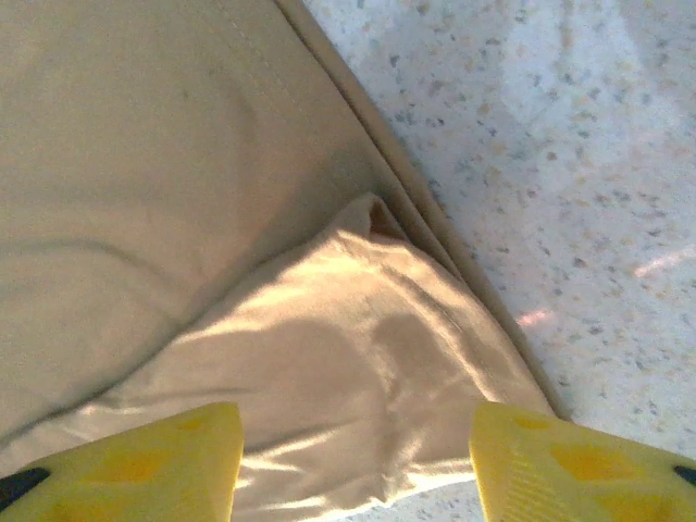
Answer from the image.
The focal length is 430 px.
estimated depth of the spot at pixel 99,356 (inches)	7.0
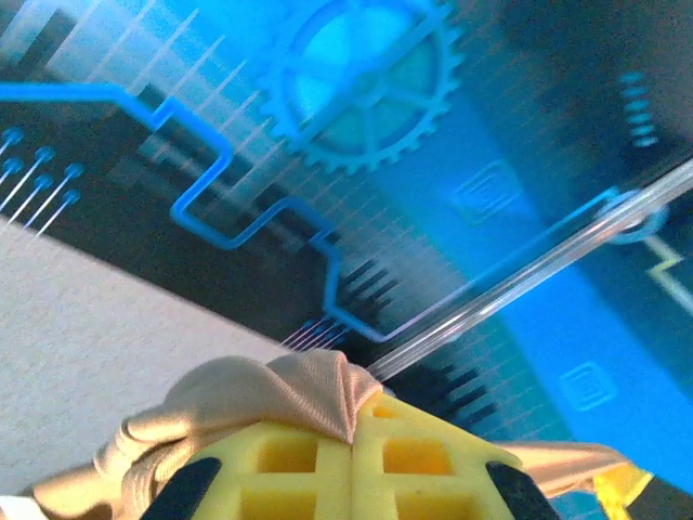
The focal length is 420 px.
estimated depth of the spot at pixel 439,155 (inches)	27.3
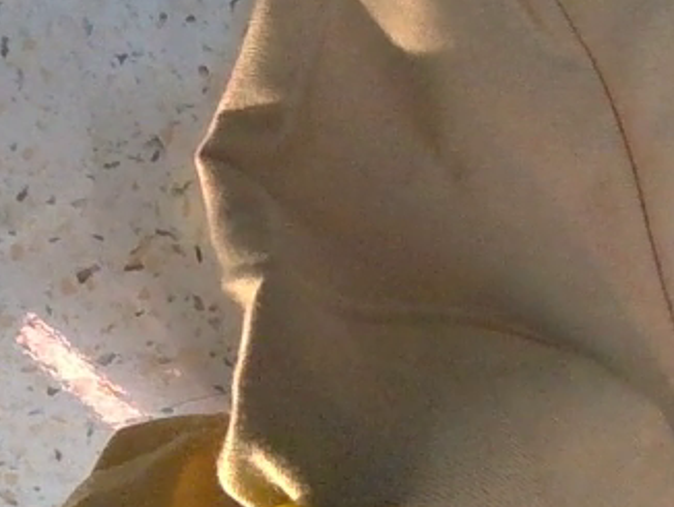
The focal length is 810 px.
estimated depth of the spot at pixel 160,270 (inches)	5.8
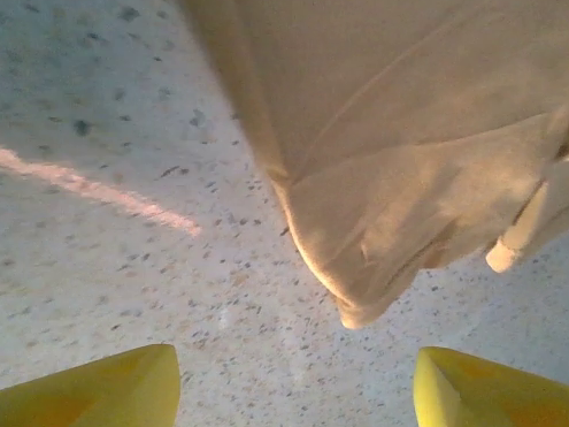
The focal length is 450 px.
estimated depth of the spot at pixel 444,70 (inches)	5.3
